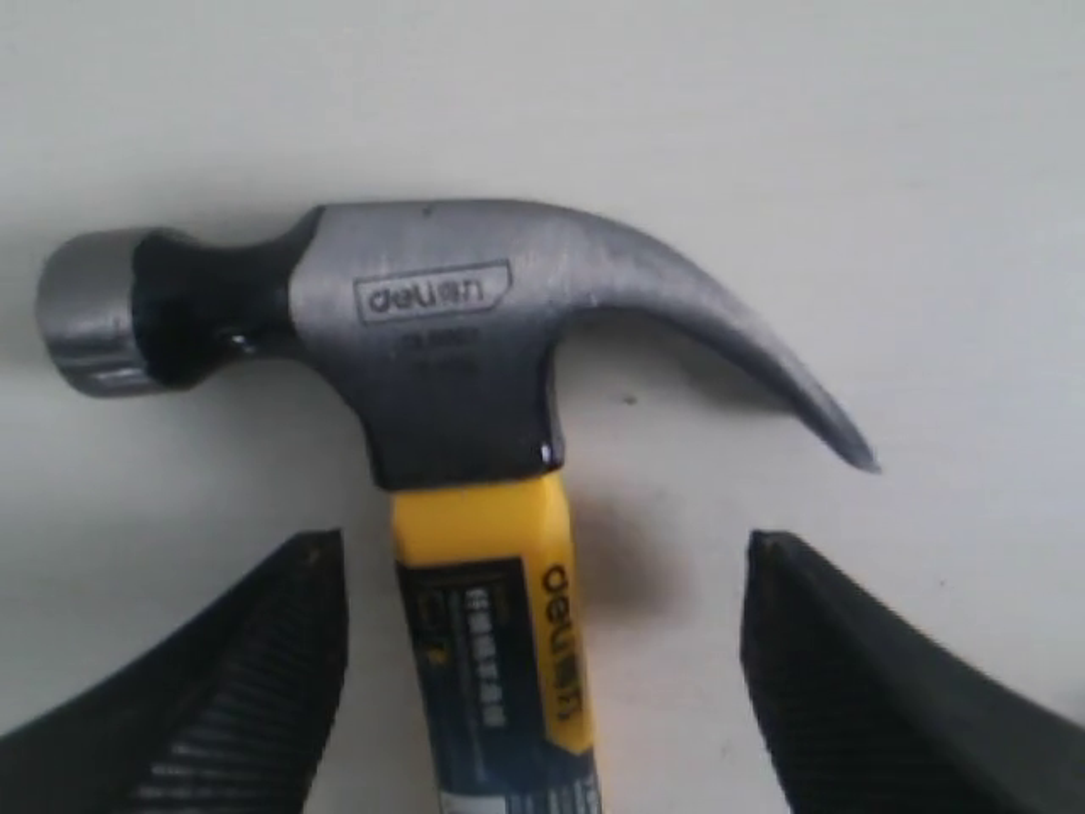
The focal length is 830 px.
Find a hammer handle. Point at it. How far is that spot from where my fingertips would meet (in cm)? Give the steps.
Where the fingertips would meet: at (550, 592), depth ≈ 12.0 cm
Hammer handle: at (484, 551), depth ≈ 10.3 cm
Forward = object depth - fingertip depth = 10.3 - 12.0 = -1.7 cm
Right of the fingertips ≈ -0.9 cm
Down from the fingertips ≈ -0.9 cm
Distance = √(forward² + right² + down²) = √((-1.7)² + (-0.9)² + (-0.9)²) = 2.1 cm
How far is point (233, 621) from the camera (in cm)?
8.9
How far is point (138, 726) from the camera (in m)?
0.070
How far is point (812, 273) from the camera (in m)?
0.122
